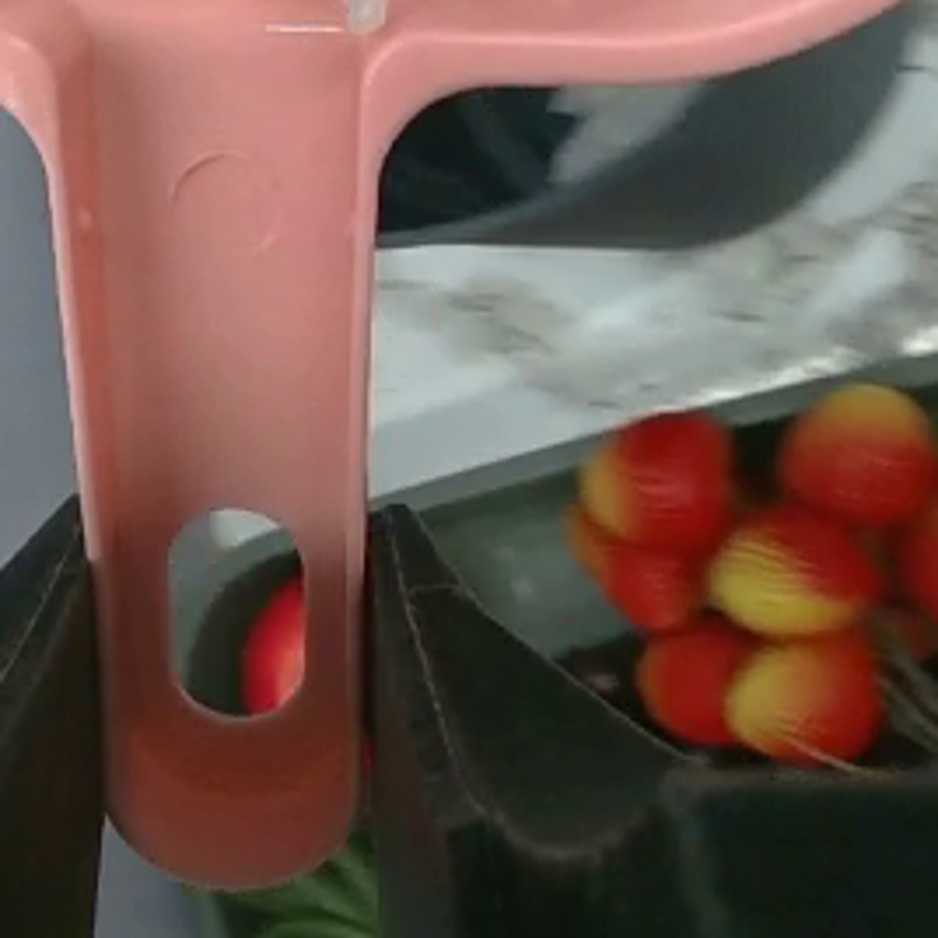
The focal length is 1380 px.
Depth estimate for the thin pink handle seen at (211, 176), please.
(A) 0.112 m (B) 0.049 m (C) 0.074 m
(A)

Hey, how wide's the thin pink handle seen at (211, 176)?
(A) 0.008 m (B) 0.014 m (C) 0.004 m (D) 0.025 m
(D)

